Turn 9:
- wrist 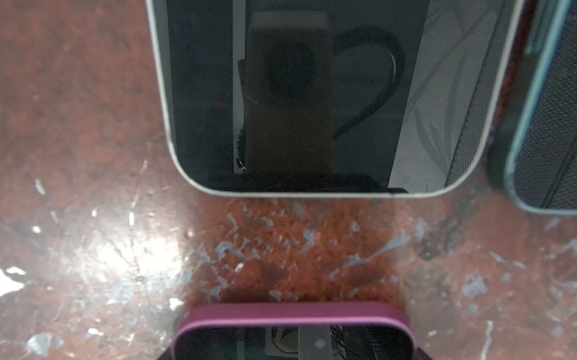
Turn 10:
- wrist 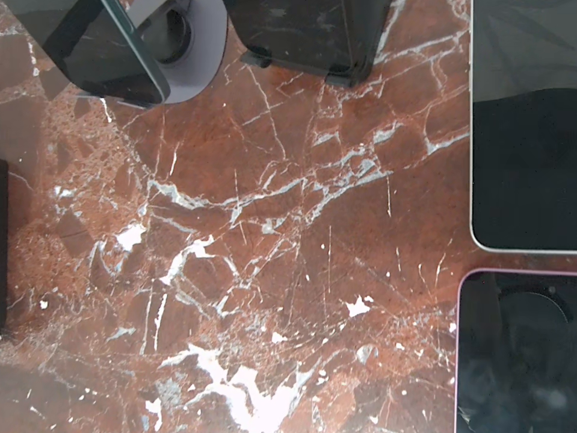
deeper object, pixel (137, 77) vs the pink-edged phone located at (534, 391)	pixel (137, 77)
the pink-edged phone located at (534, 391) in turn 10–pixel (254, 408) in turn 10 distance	5.9 inches
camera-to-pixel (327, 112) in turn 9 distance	2.5 inches
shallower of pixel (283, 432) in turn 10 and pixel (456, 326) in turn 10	pixel (456, 326) in turn 10
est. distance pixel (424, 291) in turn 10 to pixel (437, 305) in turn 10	0.4 inches
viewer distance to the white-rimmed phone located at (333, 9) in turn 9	2.2 inches
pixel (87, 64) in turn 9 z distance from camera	2.6 inches
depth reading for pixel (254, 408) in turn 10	9.3 inches
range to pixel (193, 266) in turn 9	3.2 inches
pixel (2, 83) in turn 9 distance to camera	2.6 inches
